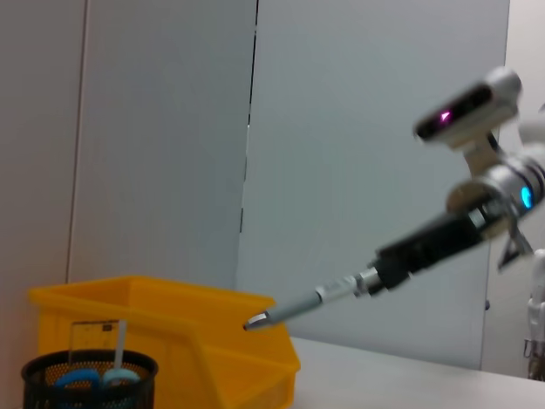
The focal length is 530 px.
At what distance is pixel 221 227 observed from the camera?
2.850ft

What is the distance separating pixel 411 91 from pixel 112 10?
1.484ft

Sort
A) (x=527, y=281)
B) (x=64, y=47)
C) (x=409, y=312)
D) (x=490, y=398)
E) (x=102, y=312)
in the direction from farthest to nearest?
(x=527, y=281), (x=409, y=312), (x=490, y=398), (x=64, y=47), (x=102, y=312)

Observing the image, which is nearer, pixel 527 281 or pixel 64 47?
pixel 64 47

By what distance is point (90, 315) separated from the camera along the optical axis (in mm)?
457

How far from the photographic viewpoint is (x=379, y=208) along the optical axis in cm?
83.5

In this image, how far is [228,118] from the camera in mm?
860

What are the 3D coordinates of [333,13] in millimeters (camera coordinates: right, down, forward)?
(99, -312, 874)

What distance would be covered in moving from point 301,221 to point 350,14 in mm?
343

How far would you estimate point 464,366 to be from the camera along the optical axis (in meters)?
0.774

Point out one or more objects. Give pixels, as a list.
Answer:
- clear ruler (94, 339)

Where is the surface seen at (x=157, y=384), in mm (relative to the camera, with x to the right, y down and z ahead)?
(-92, 144, 428)

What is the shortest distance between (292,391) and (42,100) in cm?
36.7

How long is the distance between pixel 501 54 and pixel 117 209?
0.577m

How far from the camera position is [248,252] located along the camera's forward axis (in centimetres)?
92.2

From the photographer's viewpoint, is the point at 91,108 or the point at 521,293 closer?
the point at 91,108

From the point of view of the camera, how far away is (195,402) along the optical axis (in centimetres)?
41.0

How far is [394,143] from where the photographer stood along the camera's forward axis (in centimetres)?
82.9
